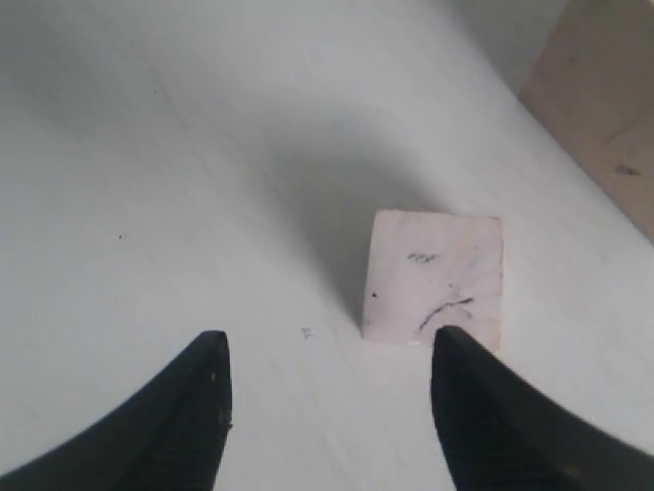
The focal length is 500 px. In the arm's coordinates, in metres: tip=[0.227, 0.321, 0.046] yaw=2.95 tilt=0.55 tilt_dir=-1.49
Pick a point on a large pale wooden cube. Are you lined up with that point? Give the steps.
Large pale wooden cube: at (434, 265)
Spot straight below the gripper: (356, 347)
Offset right in the image ≈ 0.027 m
Offset up in the image ≈ 0.028 m
Image right, in the arm's axes = (cos(yaw), sin(yaw)) = (cos(2.95), sin(2.95)) = (-0.982, 0.190)
Image up, in the arm's axes = (-sin(yaw), cos(yaw)) = (-0.190, -0.982)
Move = offset right * image right + offset up * image up = 0.027 * (-0.982, 0.190) + 0.028 * (-0.190, -0.982) = (-0.032, -0.022) m
New position = tip + move = (0.227, 0.321) + (-0.032, -0.022) = (0.195, 0.299) m
Distance to move = sqrt((-0.032)^2 + (-0.022)^2) = 0.039 m
Lined up (within 0.02 m)? 0.039 >= 0.02, so no
